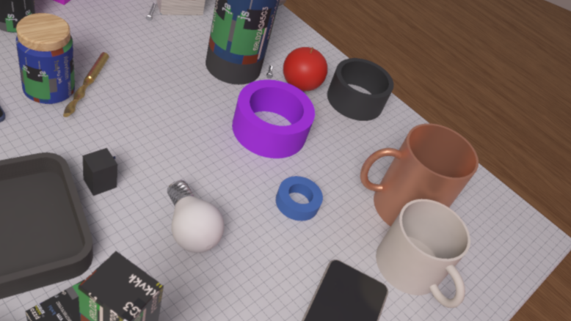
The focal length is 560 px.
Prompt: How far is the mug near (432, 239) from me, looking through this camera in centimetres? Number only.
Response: 71.2

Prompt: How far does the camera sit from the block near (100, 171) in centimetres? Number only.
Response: 63.4

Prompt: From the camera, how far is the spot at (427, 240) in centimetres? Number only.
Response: 71.9

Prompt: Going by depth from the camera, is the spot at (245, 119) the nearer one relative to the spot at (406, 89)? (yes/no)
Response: Yes.

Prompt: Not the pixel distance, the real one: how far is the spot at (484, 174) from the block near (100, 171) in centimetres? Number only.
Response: 54.9

